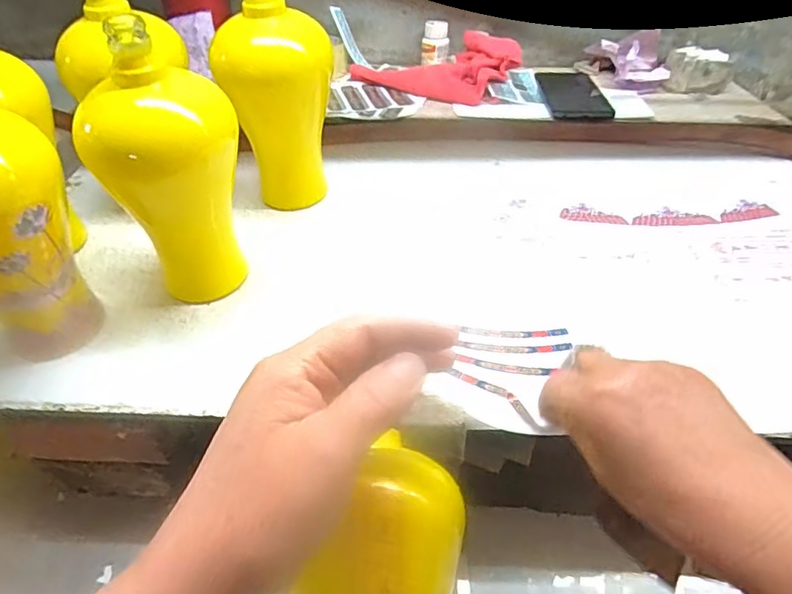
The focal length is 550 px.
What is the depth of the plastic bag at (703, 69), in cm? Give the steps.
Edge pixels: (665, 65), (733, 65)
Actual size across the line of sight ≈ 9.1 cm
Size in the image = 733 - 665 = 68 px
Depth = focal length * actual size / size in the image = 550 * 9.1 / 68 = 73.6 cm
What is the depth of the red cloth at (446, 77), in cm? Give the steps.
Edge pixels: (366, 83), (513, 39)
Actual size across the line of sight ≈ 20.9 cm
Size in the image = sqrt((513 - 366)^2 + (83 - 39)^2) = 153 px
Depth = focal length * actual size / size in the image = 550 * 20.9 / 153 = 75.1 cm
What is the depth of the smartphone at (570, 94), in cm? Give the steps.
Edge pixels: (535, 74), (614, 117)
Actual size across the line of sight ≈ 11.8 cm
Size in the image = sqrt((614 - 535)^2 + (117 - 74)^2) = 90 px
Depth = focal length * actual size / size in the image = 550 * 11.8 / 90 = 72.1 cm
